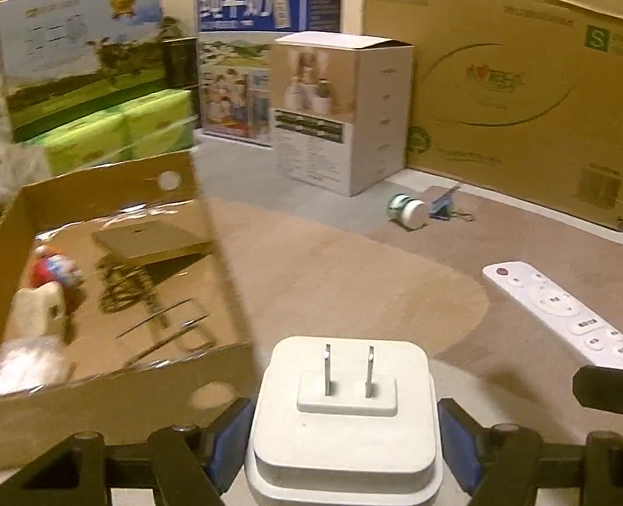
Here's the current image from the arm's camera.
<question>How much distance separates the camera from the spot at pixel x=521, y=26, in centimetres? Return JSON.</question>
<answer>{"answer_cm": 44.1}</answer>
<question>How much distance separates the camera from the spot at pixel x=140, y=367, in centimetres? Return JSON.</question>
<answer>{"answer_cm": 21.8}</answer>
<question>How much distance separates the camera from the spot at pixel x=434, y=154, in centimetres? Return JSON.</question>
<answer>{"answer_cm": 59.1}</answer>
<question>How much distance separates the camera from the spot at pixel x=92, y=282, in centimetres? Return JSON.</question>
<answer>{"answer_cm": 38.5}</answer>
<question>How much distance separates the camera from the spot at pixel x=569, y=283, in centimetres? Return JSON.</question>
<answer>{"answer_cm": 38.9}</answer>
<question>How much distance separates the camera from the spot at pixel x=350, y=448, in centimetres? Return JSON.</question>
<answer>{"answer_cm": 11.3}</answer>
